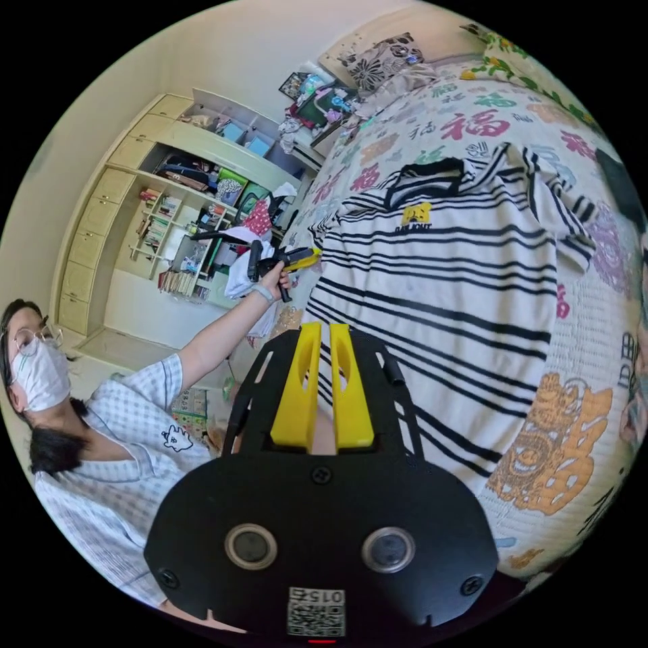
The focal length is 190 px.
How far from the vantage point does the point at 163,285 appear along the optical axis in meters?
1.816

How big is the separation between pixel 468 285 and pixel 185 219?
329.5cm

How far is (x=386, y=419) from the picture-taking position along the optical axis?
0.211ft

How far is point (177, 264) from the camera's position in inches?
83.07

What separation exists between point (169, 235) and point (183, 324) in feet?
4.589

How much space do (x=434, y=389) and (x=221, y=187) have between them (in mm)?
2887

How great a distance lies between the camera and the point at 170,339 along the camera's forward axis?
2.488 m

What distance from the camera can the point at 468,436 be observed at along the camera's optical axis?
16.4cm

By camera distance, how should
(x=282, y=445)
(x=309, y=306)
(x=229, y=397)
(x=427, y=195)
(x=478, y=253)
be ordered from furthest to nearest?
1. (x=229, y=397)
2. (x=309, y=306)
3. (x=427, y=195)
4. (x=478, y=253)
5. (x=282, y=445)

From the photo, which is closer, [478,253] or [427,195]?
[478,253]

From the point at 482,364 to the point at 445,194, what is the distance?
0.314 meters

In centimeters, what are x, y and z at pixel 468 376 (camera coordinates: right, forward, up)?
(18.4, 19.1, -5.9)

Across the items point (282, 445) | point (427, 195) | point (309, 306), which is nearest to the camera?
point (282, 445)

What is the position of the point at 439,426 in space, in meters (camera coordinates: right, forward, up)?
(0.154, 0.198, -0.126)

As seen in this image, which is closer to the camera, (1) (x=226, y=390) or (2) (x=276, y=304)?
(2) (x=276, y=304)

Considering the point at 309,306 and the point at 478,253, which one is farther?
the point at 309,306

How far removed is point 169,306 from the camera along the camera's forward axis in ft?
7.755

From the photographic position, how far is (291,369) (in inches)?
3.37

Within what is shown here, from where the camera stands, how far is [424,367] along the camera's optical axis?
0.792ft

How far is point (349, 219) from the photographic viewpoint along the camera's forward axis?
0.473 metres

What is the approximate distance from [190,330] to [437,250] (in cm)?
334.3

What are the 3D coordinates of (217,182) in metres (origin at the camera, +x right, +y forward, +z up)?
(-1.385, 1.846, 1.946)

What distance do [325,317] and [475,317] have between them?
1.020 feet
